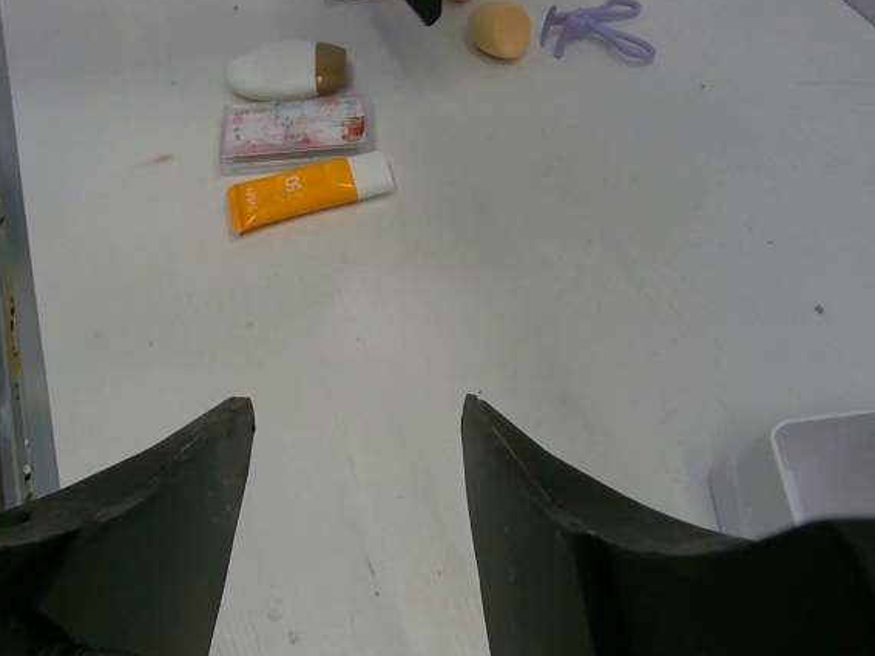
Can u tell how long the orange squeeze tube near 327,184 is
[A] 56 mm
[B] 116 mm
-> [B] 116 mm
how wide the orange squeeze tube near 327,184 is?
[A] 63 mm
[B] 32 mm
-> [B] 32 mm
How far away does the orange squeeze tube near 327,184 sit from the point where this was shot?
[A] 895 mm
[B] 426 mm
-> [B] 426 mm
